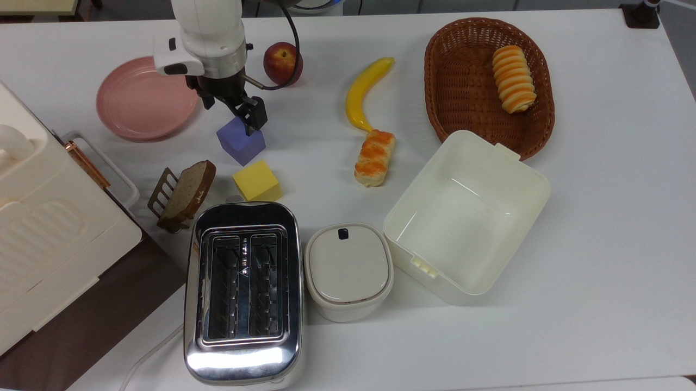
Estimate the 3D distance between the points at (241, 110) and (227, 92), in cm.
6.6
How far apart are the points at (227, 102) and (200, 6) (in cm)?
21.9
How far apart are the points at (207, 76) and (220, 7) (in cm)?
14.7
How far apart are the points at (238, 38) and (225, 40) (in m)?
0.02
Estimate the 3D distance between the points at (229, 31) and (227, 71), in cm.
7.3
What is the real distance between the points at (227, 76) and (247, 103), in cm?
6.7
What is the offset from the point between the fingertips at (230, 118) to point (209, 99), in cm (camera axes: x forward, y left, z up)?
-1.5, 3.4, 3.1
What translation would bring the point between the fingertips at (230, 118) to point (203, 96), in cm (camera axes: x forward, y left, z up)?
-3.0, 4.0, 3.3
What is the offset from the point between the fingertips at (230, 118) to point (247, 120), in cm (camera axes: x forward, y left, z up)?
-5.8, -4.3, -1.2
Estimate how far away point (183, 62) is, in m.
0.67
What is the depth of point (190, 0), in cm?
57.4
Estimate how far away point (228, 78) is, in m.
0.72
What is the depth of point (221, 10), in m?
0.59
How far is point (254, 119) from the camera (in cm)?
79.4
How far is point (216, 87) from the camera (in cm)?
73.1
